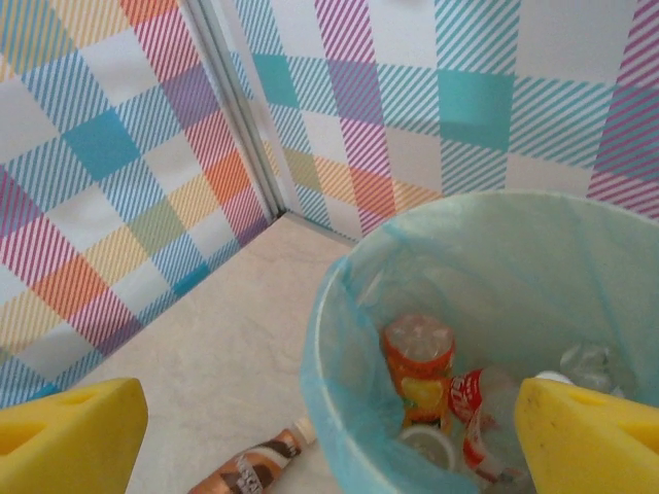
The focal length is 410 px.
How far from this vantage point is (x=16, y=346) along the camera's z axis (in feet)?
2.14

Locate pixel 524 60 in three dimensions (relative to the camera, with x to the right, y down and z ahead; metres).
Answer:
(0.191, -0.180, 0.383)

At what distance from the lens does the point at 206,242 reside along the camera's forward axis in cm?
85.1

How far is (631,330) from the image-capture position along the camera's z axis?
313 mm

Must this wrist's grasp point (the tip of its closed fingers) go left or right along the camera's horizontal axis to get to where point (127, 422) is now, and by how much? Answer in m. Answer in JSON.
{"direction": "left", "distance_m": 0.044}

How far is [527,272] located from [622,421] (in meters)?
0.31

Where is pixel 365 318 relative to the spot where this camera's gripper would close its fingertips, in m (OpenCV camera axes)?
(0.032, 0.024, 0.246)

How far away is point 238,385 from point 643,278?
1.690 ft

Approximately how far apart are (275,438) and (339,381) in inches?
11.72

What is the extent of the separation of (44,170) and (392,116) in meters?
0.51

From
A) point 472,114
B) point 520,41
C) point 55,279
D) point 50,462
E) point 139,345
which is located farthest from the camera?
point 139,345

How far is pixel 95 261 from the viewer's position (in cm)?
69.7

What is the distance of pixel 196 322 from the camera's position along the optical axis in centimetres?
72.2

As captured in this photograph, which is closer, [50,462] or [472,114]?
[50,462]

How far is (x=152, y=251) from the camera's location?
76.9 centimetres

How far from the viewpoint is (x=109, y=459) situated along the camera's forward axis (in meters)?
0.08

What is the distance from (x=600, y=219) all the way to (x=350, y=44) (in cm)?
36.3

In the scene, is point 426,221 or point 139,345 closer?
point 426,221

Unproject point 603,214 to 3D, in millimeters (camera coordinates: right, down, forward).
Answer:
(211, -26, 302)

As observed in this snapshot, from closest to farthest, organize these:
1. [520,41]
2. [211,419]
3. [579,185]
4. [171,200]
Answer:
[520,41] < [579,185] < [211,419] < [171,200]

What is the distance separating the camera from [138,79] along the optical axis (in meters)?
0.64

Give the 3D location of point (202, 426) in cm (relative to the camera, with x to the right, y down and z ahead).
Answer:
(-17.5, 25.4, 57.4)

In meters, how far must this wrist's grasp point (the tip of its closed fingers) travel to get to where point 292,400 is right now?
0.52

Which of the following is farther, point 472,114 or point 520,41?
point 472,114

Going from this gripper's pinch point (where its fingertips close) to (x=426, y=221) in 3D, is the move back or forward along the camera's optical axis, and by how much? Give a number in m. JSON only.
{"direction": "forward", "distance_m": 0.253}

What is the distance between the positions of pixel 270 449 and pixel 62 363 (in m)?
0.47

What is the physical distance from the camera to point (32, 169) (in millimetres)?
583
